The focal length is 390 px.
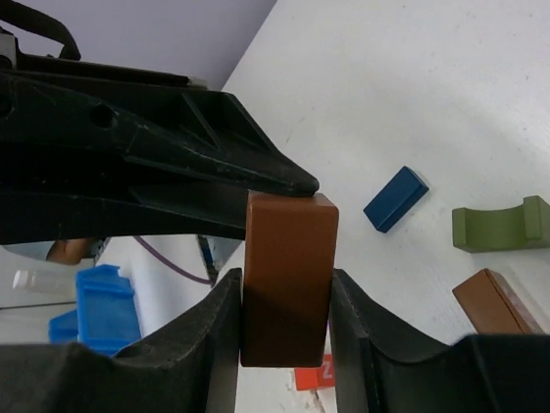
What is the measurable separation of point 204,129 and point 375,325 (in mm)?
93

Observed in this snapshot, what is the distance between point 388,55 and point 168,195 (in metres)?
0.351

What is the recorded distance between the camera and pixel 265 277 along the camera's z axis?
127mm

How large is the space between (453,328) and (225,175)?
9.52 inches

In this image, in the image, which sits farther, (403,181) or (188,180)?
(403,181)

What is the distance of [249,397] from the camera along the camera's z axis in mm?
436

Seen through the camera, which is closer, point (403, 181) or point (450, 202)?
point (450, 202)

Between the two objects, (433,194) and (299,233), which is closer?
(299,233)

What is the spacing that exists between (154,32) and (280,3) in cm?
22.8

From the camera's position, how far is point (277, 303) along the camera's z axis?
128mm

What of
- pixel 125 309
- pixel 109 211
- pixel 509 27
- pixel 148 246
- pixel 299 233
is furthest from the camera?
pixel 148 246

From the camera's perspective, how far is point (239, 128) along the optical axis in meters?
0.153

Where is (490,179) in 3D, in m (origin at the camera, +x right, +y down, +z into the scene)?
(0.171, -0.022, 0.297)

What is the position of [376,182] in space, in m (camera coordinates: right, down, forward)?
(0.103, -0.024, 0.386)

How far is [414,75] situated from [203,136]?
31.3 centimetres

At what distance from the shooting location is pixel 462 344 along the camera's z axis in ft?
0.127

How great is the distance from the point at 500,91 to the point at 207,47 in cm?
56.0

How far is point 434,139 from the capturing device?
0.346 meters

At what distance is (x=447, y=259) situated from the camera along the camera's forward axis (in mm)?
307

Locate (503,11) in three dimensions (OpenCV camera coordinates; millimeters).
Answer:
(198, -169, 327)

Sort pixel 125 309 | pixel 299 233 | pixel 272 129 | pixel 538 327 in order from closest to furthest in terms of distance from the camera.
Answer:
1. pixel 299 233
2. pixel 538 327
3. pixel 272 129
4. pixel 125 309

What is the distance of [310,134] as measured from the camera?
1.612ft

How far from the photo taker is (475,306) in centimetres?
25.2
